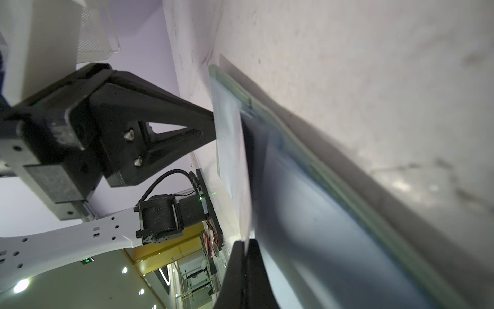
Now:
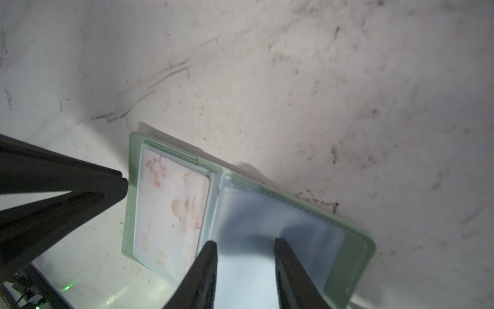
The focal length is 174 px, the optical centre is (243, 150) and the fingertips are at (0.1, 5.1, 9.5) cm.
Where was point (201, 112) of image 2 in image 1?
[255, 20]
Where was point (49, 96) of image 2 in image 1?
[188, 52]
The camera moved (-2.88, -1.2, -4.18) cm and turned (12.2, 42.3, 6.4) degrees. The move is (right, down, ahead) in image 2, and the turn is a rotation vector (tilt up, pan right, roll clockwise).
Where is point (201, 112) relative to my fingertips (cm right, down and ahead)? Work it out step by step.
In image 1: (255, 20)
Lens distortion: small
Without the rotation = (255, 20) rotated by (-12.2, -42.3, -6.4) degrees = (98, 52)
Disparity in x = 98 - 201 = -103 px
Pixels from centre = 98 - 243 = -145 px
Depth = (focal length * move right - pixels from centre * move ahead) / disparity = (174 * (-2.88) - (-145) * (-4.18)) / (-103) = (-501.12 - 606.1) / (-103) = -1107.22 / (-103) = 10.7 cm
Right of the camera ≈ -2.6 cm
Down from the camera ≈ -2.2 cm
Offset = (right, down, depth) - fingertips = (-2.6, -2.2, 10.7) - (0.1, 5.1, 9.5) = (-2.7, -7.3, 1.2) cm
If I closed now, would that point be between the fingertips? no
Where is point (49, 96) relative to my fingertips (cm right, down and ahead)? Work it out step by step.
In image 1: (188, 52)
Lens distortion: small
Without the rotation = (188, 52) rotated by (-12.2, -42.3, -6.4) degrees = (-47, 59)
Disparity in x = -47 - 49 = -96 px
Pixels from centre = -47 - 243 = -290 px
Depth = (focal length * move right - pixels from centre * move ahead) / disparity = (174 * (-2.88) - (-290) * (-4.18)) / (-96) = (-501.12 - 1212.2) / (-96) = -1713.32 / (-96) = 17.8 cm
Right of the camera ≈ -20.0 cm
Down from the camera ≈ -5.2 cm
Offset = (right, down, depth) - fingertips = (-20.0, -5.2, 17.8) - (0.1, 5.1, 9.5) = (-20.1, -10.3, 8.3) cm
If I closed now, would that point be between the fingertips? no
